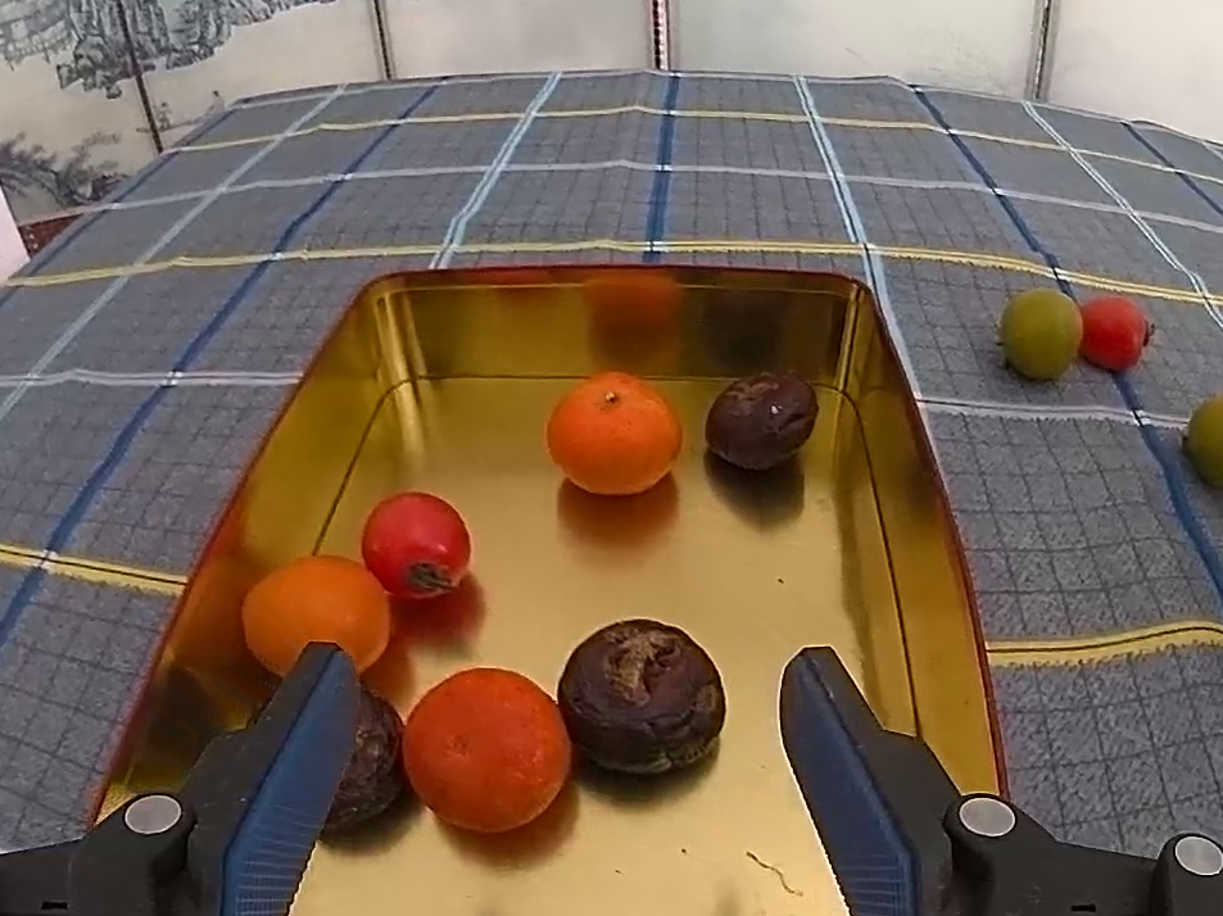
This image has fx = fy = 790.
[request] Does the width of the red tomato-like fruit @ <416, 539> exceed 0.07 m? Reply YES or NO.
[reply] NO
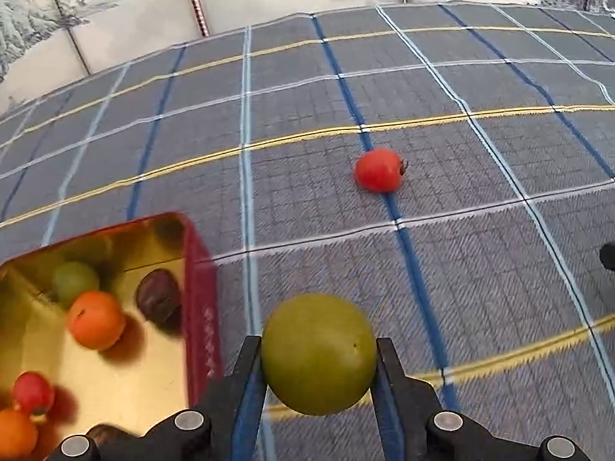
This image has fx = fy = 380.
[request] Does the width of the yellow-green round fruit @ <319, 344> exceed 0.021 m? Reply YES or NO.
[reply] YES
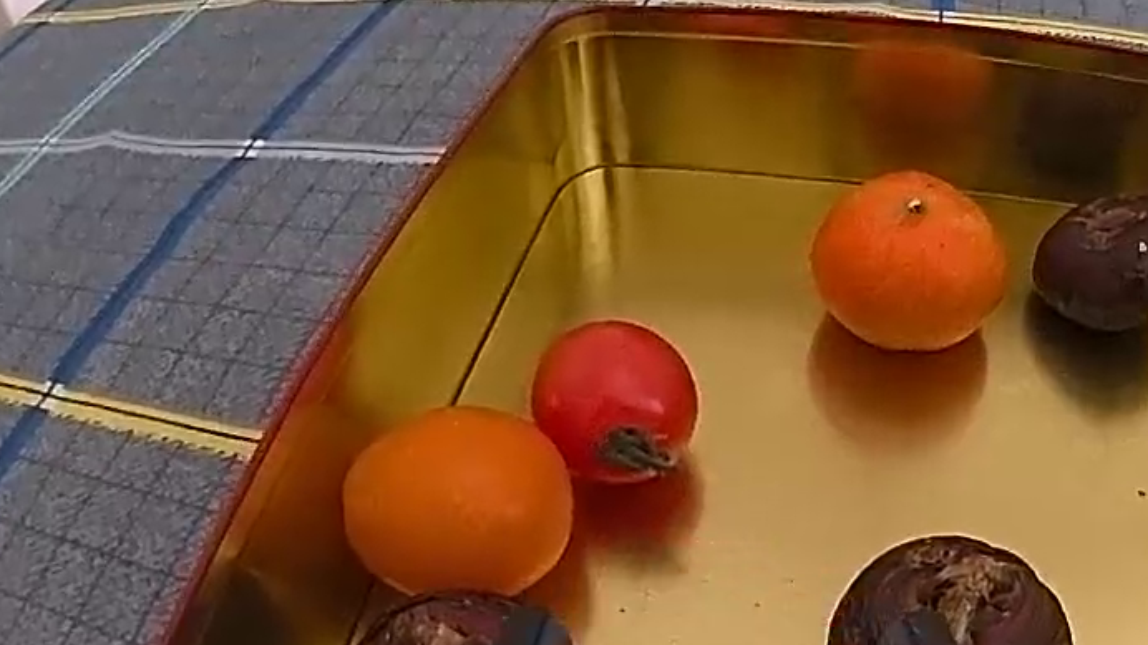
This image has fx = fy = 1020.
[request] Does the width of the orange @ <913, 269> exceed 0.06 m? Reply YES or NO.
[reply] NO
